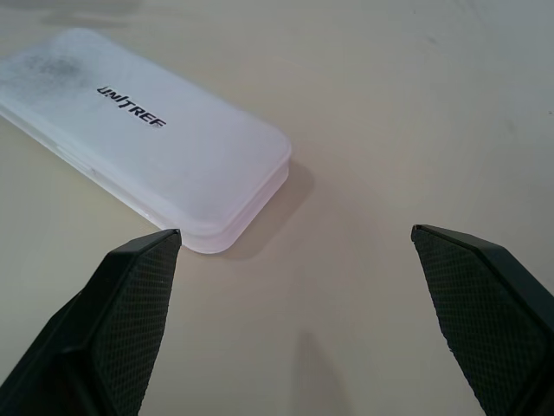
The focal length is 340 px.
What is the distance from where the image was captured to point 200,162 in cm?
16.9

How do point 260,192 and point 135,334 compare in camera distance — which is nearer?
point 135,334

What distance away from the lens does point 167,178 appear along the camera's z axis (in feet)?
0.531

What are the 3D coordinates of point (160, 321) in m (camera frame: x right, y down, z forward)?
(-0.028, 0.029, 0.085)

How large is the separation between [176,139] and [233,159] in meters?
0.032

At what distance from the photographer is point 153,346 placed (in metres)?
0.079

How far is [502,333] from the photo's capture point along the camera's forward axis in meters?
0.064

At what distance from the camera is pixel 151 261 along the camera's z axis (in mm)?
80

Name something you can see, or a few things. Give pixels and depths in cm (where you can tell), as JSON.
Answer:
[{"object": "white box", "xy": [148, 170], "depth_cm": 16.4}, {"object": "pale bench", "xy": [407, 112]}]

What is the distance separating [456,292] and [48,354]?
84 millimetres

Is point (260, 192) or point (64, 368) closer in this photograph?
point (64, 368)

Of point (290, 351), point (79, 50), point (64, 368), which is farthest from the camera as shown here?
point (79, 50)

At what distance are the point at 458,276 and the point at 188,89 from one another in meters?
0.172

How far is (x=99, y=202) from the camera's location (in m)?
0.185

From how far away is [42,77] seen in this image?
0.193 meters

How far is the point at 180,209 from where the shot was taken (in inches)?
6.03

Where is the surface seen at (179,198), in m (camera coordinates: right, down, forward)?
(-0.042, -0.004, 0.157)

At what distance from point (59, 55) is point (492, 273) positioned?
24.3 centimetres
